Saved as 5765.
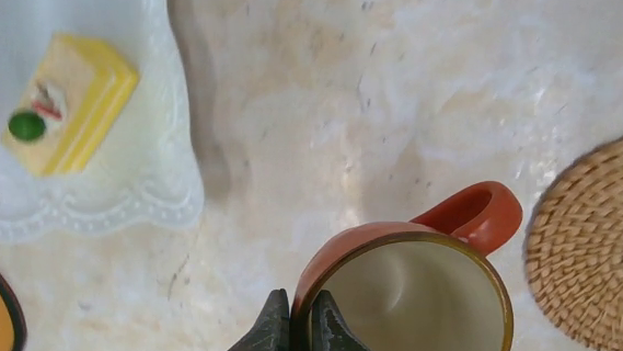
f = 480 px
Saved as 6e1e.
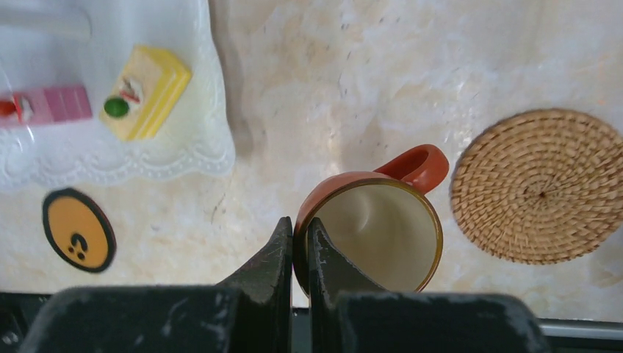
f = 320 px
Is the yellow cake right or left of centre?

left

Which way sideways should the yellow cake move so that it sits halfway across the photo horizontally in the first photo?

right

